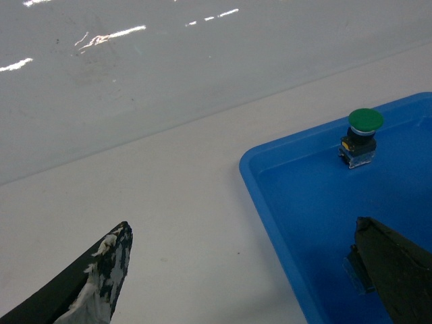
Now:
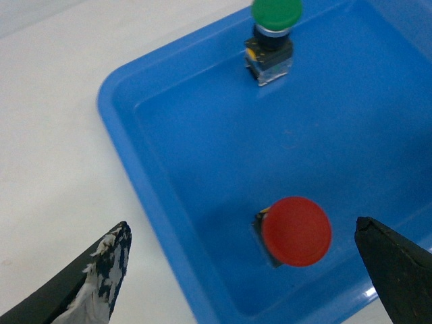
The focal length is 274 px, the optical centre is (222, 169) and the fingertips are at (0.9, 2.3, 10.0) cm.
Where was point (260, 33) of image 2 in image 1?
[353, 132]
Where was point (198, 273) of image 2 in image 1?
[309, 289]
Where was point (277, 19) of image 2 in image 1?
[366, 125]
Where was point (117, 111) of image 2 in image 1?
[252, 172]
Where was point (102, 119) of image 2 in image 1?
[241, 176]
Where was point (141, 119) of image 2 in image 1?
[263, 181]
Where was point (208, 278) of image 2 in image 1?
[314, 294]
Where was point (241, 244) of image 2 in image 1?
[335, 275]
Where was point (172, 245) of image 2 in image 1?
[290, 267]
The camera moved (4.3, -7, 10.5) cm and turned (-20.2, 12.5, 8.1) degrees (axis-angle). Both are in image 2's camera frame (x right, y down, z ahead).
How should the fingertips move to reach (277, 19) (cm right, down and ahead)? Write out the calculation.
In image 1: (366, 125)
Lens distortion: small, but the shift is too small to rely on once the turn is undone
Depth ~ 19.5 cm
Right of the camera = (x - centre x) * depth / focal length = (277 - 222) * 19.5 / 274 = 3.9 cm
Down from the camera = (y - centre y) * depth / focal length = (19 - 169) * 19.5 / 274 = -10.7 cm
From the fingertips = (right, down, depth) - fingertips = (3.9, -10.7, 19.5) - (0.9, 2.3, 10.0) = (3.0, -13.0, 9.5) cm
Between the fingers? no
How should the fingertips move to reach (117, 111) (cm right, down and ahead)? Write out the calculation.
In image 1: (252, 172)
Lens distortion: small
With the camera's turn undone = (252, 172) rotated by (20.2, -12.5, -8.1) degrees = (184, 71)
Parallax in x = 184 - 117 = 67 px
Pixels from centre = 184 - 222 = -38 px
Depth = (focal length * move right - pixels from centre * move ahead) / parallax = (274 * 4.3 - (-38) * 10.5) / 67 = (1178.2 - (-399)) / 67 = 1577.2 / 67 = 23.5 cm
Right of the camera = (x - centre x) * depth / focal length = (117 - 222) * 23.5 / 274 = -9.0 cm
Down from the camera = (y - centre y) * depth / focal length = (111 - 169) * 23.5 / 274 = -5.0 cm
From the fingertips = (right, down, depth) - fingertips = (-9.0, -5.0, 23.5) - (0.9, 2.3, 10.0) = (-9.9, -7.3, 13.5) cm
Between the fingers? no
